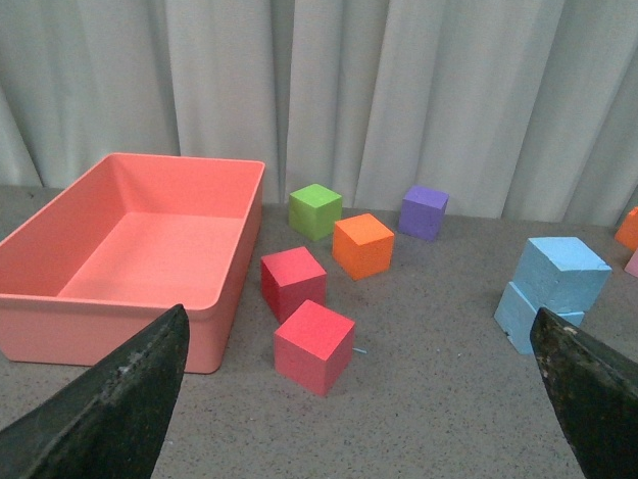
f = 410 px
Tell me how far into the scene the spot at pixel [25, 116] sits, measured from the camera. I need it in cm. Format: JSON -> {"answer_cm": 68.8}
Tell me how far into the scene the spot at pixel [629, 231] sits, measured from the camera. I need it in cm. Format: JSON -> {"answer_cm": 67.4}
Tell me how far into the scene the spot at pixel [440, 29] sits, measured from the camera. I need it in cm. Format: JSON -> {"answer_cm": 59.0}
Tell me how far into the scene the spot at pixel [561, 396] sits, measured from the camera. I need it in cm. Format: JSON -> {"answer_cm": 8.8}
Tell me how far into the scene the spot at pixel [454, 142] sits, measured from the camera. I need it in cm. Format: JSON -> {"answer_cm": 67.0}
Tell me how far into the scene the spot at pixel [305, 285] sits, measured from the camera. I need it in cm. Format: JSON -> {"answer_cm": 46.6}
